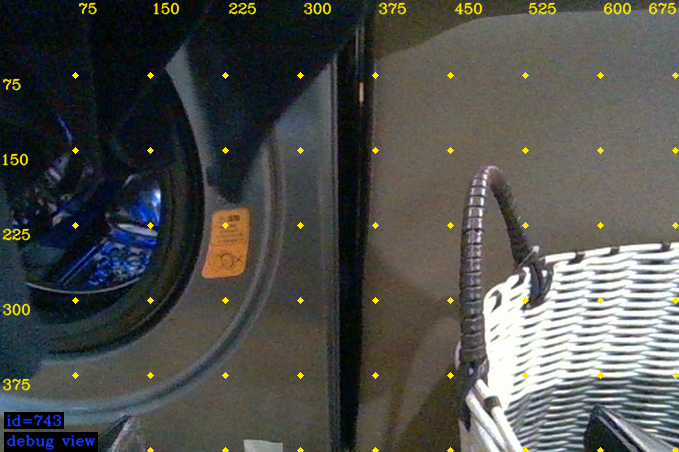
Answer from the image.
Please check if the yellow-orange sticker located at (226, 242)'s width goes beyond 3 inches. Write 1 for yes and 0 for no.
0
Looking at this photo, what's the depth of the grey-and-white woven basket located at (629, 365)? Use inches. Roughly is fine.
roughly 18 inches
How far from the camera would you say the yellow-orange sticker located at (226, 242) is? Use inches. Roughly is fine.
roughly 18 inches
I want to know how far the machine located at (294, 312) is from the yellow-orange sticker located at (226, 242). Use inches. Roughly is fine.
roughly 3 inches
